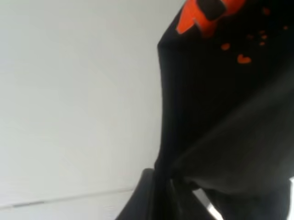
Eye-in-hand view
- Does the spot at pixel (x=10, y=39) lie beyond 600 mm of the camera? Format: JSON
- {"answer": false}
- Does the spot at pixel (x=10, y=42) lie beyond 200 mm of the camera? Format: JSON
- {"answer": true}
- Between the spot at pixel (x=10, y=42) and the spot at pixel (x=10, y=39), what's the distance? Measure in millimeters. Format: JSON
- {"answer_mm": 2}
